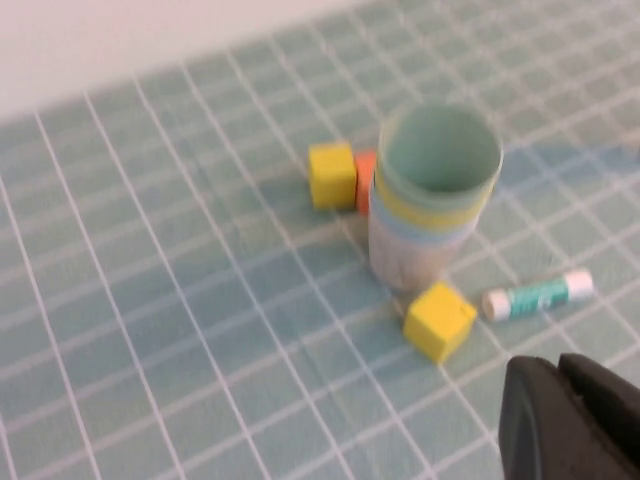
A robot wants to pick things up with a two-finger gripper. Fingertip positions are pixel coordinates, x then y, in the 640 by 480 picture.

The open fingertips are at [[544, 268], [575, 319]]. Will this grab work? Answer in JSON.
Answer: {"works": true}

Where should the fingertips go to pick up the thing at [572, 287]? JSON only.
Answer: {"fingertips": [[524, 278], [549, 322]]}

